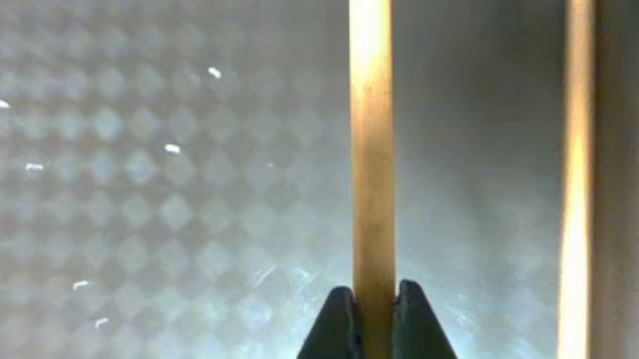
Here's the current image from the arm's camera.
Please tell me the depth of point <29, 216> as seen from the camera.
Point <29, 216> sits about 0.24 meters away.
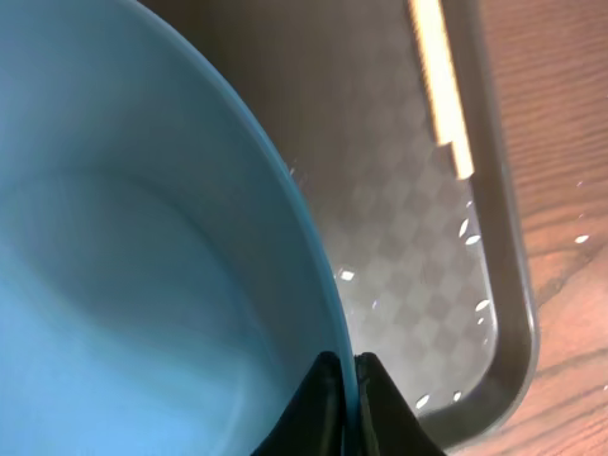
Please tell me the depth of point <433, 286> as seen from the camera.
Point <433, 286> sits about 0.20 meters away.
